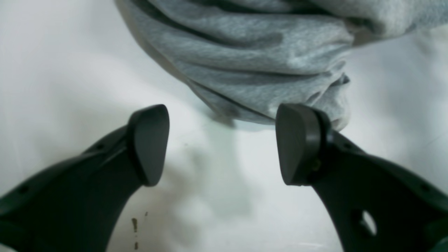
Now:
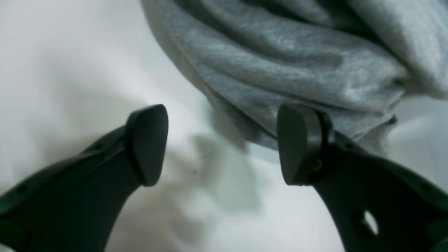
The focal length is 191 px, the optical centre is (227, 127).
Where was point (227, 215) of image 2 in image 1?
[213, 182]
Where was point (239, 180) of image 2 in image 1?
[223, 151]
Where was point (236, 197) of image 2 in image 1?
[221, 167]
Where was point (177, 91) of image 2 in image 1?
[166, 78]
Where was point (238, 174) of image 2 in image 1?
[222, 147]
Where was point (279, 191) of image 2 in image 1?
[258, 160]
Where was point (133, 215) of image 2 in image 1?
hidden
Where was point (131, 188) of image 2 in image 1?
on the gripper
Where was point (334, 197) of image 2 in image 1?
on the gripper
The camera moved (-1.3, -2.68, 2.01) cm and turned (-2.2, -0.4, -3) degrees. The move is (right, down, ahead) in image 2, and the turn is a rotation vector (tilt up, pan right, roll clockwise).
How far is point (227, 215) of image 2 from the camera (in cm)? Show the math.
In image 1: (213, 182)
Lens distortion: small
Without the rotation = (213, 182) rotated by (2.2, 0.4, 3) degrees = (212, 173)
Parallax in y = 173 - 215 = -42 px
Pixels from centre = 173 - 127 = 46 px
Depth = (focal length × move down - pixels from centre × move ahead) / parallax = (191 × (-2.68) - 46 × 2.01) / (-42) = (-511.88 - 92.46) / (-42) = -604.34 / (-42) = 14.4 cm
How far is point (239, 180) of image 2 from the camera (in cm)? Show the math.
In image 1: (223, 151)
Lens distortion: small
Without the rotation = (223, 151) rotated by (2.2, 0.4, 3) degrees = (223, 143)
Parallax in y = 143 - 180 = -37 px
Pixels from centre = 143 - 127 = 16 px
Depth = (focal length × move down - pixels from centre × move ahead) / parallax = (191 × (-2.68) - 16 × 2.01) / (-37) = (-511.88 - 32.16) / (-37) = -544.04 / (-37) = 14.7 cm
